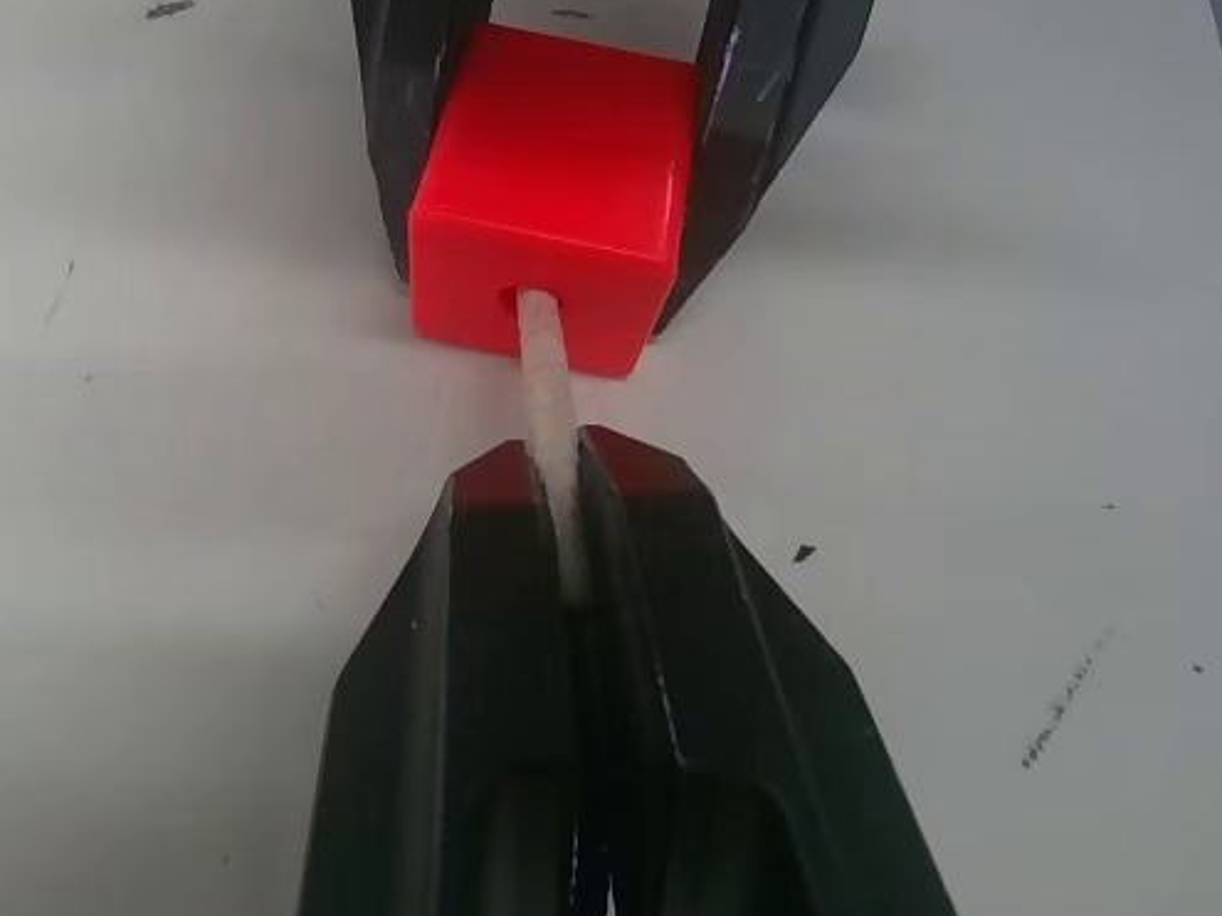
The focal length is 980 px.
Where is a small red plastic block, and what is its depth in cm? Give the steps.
Position in the image: (554, 186)
Edges: (426, 174), (680, 226)
Span in pixels = √((680 - 426)² + (226 - 174)²) = 259 px
True span ≈ 2.8 cm
Distance = focal length · true span / span in pixels = 980 · 2.8 / 259 = 10.6 cm
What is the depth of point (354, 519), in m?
0.112
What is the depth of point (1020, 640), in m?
0.109
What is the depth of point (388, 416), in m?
0.118
